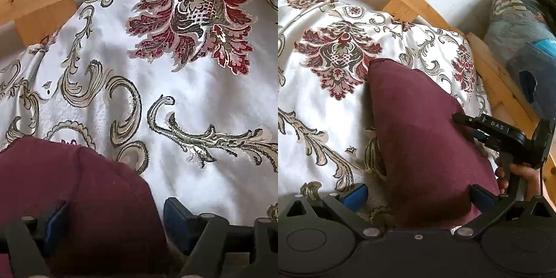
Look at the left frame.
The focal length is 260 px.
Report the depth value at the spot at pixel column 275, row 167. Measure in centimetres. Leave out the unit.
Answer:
16.0
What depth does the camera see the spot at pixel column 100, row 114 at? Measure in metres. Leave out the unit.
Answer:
0.253
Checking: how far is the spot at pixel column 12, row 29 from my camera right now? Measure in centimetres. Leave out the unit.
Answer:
43.4
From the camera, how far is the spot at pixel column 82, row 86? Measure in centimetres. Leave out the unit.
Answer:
28.4
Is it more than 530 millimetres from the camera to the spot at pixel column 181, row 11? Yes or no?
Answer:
No.
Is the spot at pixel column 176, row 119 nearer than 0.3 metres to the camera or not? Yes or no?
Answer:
Yes.
